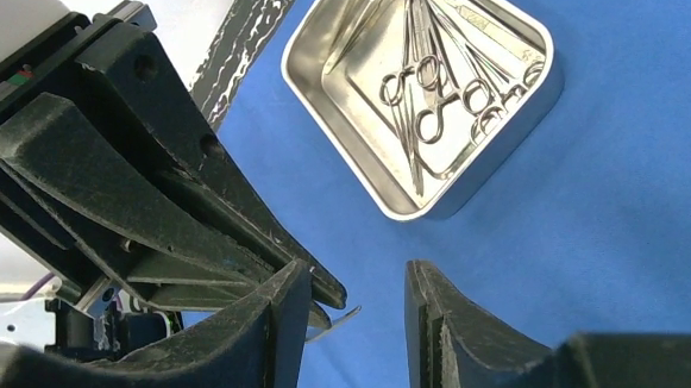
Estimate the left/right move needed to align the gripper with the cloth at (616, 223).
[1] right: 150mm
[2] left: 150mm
[1]
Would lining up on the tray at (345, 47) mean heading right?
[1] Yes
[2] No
[2]
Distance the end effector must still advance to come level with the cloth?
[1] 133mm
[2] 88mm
[2]
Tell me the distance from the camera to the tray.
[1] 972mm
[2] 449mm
[2]
